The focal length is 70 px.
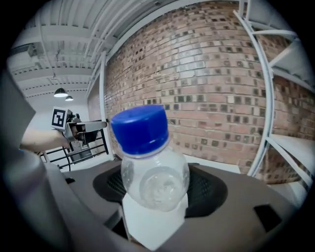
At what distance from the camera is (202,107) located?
459mm

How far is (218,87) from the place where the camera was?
37.1 centimetres

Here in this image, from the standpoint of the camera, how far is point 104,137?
151.5 cm

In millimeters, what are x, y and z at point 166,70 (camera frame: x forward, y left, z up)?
(557, -76, 468)

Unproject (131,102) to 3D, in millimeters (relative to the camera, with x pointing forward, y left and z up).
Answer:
(905, 322, 271)

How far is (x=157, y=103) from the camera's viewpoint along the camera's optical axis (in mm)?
675

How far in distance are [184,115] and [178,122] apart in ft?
0.24

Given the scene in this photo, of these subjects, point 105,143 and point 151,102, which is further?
point 105,143

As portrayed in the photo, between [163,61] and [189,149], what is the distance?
793 mm

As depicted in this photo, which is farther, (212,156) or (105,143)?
(105,143)

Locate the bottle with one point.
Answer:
[151,161]

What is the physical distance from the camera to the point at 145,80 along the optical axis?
0.71 m

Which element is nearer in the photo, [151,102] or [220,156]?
[220,156]

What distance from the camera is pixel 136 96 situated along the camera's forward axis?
840 mm

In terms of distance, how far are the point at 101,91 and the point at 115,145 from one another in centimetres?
123.9

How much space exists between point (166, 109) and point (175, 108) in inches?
3.41

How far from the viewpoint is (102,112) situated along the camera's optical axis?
1.34 m

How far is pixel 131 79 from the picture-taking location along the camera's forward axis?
84.6cm
